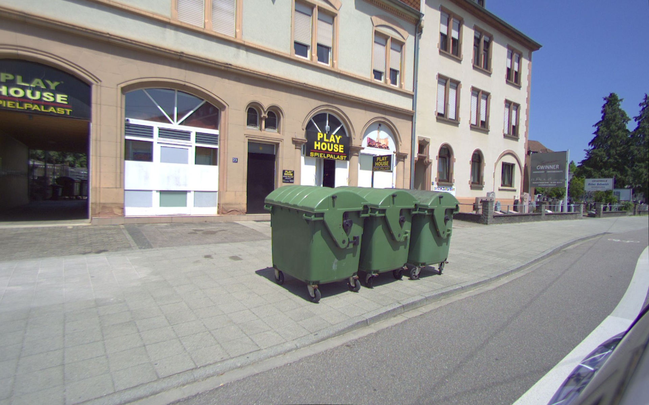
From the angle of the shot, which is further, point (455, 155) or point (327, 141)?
point (455, 155)

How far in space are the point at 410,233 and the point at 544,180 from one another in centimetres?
2142

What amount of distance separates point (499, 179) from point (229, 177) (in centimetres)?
1751

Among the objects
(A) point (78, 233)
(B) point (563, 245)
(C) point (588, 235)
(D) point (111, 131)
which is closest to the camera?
(A) point (78, 233)

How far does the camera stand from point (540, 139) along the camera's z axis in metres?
69.4

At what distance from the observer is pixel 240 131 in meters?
11.2

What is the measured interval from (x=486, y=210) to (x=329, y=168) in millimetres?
7891

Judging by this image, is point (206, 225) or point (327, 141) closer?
point (206, 225)

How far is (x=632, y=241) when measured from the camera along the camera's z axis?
38.7 feet

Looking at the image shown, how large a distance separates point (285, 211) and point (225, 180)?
677 cm

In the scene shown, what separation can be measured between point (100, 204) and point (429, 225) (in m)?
8.43

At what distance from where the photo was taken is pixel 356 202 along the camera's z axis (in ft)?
14.8

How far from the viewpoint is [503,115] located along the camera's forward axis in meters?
21.0

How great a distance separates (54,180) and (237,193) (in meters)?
17.0

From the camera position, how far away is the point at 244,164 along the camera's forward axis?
11268 mm

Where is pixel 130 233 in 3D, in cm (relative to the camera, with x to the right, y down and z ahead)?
(-457, 81, 810)

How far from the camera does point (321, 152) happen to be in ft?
43.1

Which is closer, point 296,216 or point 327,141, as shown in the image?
point 296,216

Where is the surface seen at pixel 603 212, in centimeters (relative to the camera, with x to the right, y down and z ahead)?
(1967, 95, 2325)

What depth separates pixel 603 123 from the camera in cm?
5015

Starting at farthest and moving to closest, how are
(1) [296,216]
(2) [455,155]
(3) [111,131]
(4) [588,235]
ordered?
(2) [455,155] → (4) [588,235] → (3) [111,131] → (1) [296,216]

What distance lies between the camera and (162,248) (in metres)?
6.87

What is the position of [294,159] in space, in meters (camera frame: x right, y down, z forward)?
(-0.93, -1.39, 12.43)
